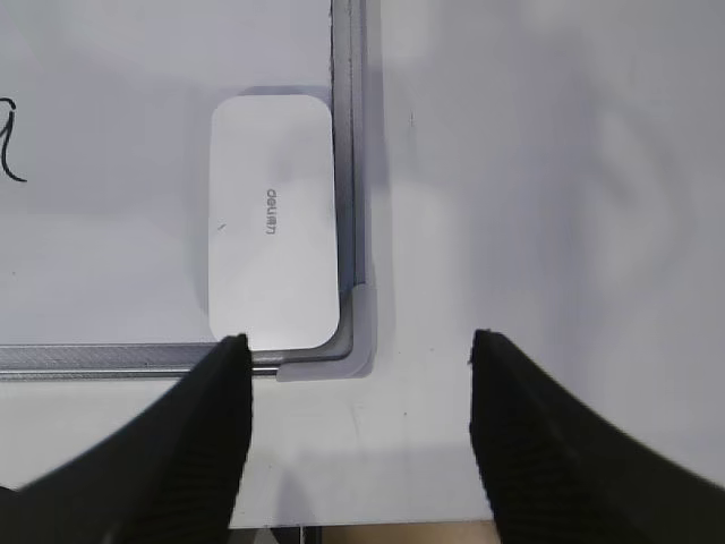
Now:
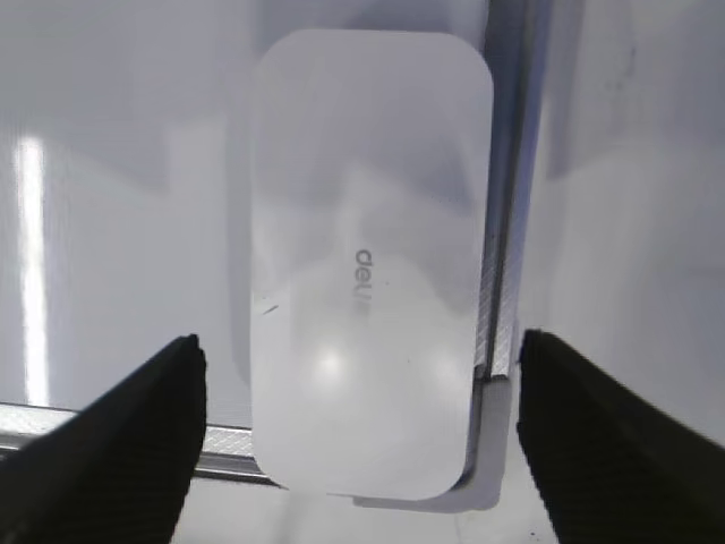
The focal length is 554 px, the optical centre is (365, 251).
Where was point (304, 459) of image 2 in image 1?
[241, 324]
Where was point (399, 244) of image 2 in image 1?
[288, 190]
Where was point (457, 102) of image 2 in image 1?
[311, 125]
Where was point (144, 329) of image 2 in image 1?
[136, 287]
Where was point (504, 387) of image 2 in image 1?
[365, 288]
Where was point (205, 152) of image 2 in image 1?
[180, 178]
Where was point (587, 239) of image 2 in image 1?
[402, 214]
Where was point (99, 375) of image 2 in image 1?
[103, 322]
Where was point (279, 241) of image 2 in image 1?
[224, 194]
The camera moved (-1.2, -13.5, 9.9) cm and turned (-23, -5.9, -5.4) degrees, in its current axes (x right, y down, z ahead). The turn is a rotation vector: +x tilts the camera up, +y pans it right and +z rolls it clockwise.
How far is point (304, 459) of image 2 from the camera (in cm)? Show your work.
In image 1: (241, 324)
Lens distortion: small
Corrected for the turn = (241, 324) rotated by (23, 5.9, 5.4) degrees = (302, 89)
Disparity in y = 89 − 459 = -370 px
Pixels from centre = 89 − 251 = -162 px
Depth = (focal length × move down − pixels from centre × move ahead) ÷ disparity = (554 × (-13.5) − (-162) × 9.9) ÷ (-370) = (-7479 − (-1603.8)) ÷ (-370) = -5875.2 ÷ (-370) = 15.9 cm
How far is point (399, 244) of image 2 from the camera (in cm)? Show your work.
In image 1: (288, 190)
Lens distortion: small
Corrected for the turn = (288, 190) rotated by (23, 5.9, 5.4) degrees = (358, -63)
Disparity in y = -63 − 244 = -307 px
Pixels from centre = -63 − 251 = -314 px
Depth = (focal length × move down − pixels from centre × move ahead) ÷ disparity = (554 × (-13.5) − (-314) × 9.9) ÷ (-307) = (-7479 − (-3108.6)) ÷ (-307) = -4370.4 ÷ (-307) = 14.2 cm
